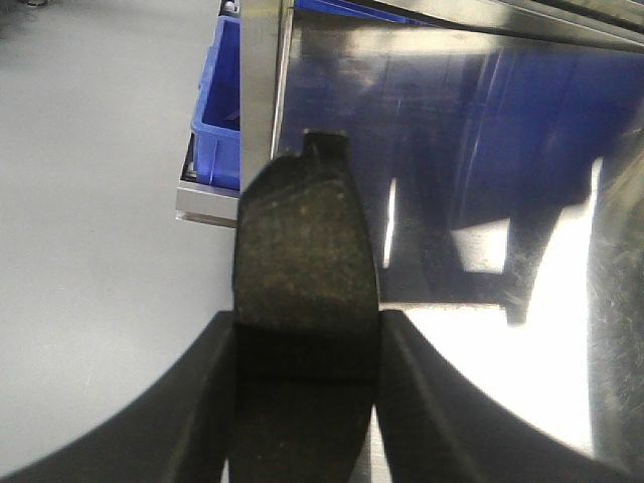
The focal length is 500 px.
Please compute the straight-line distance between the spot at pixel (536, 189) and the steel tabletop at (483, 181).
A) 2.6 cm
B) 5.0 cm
B)

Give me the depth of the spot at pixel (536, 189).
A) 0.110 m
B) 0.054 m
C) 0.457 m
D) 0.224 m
C)

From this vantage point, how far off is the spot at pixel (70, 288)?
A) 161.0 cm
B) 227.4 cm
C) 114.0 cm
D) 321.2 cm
C)

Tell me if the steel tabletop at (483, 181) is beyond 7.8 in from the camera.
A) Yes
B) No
A)

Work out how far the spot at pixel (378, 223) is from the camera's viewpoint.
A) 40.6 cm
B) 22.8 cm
A)

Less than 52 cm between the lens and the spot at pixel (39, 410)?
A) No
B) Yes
A)

